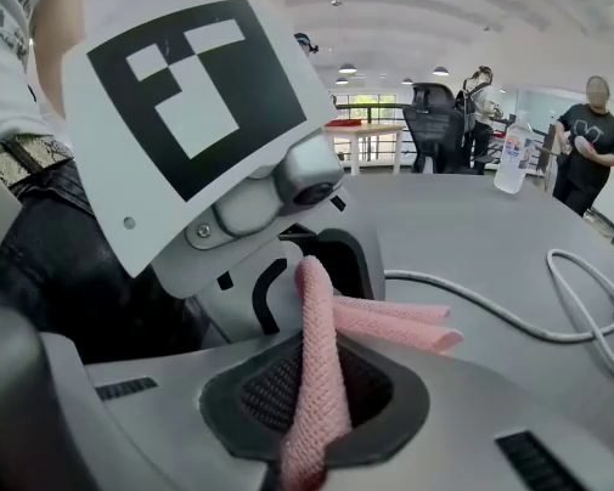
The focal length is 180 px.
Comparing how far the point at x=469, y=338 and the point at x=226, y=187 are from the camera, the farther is the point at x=469, y=338.
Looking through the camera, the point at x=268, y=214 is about 10 cm away.
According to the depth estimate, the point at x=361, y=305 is 12 cm from the camera.
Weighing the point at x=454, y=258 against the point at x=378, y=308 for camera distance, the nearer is the point at x=378, y=308.
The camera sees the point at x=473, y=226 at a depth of 22 cm.
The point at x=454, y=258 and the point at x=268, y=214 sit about 22 cm from each other.
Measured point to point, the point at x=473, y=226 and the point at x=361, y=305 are 26 cm apart.
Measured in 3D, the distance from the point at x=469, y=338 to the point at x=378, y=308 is 10 cm.
